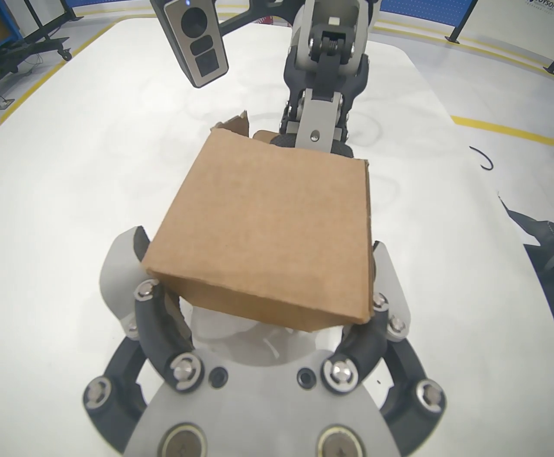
What distance is the carton at (x=268, y=225) from the camera at?
A: 0.09 m B: 0.03 m C: 0.05 m

A: 0.09 m

In this picture, how far from the camera is the spot at pixel (x=351, y=69)?
A: 0.11 m B: 0.20 m C: 0.36 m

A: 0.11 m

How far is the spot at pixel (x=406, y=61) from where the picture was taken?
A: 1.36 m B: 0.71 m C: 0.37 m

C: 0.37 m

Who's closer to the camera, the spot at pixel (x=480, y=77) or the spot at pixel (x=99, y=79)?
A: the spot at pixel (x=99, y=79) B: the spot at pixel (x=480, y=77)

A: the spot at pixel (x=99, y=79)

Which one's further back, the spot at pixel (x=103, y=31) or the spot at pixel (x=300, y=267)?
A: the spot at pixel (x=103, y=31) B: the spot at pixel (x=300, y=267)

A: the spot at pixel (x=103, y=31)

At what distance from the camera does the spot at pixel (x=265, y=329) appear?
A: 0.03 m B: 0.07 m C: 0.14 m

C: 0.14 m

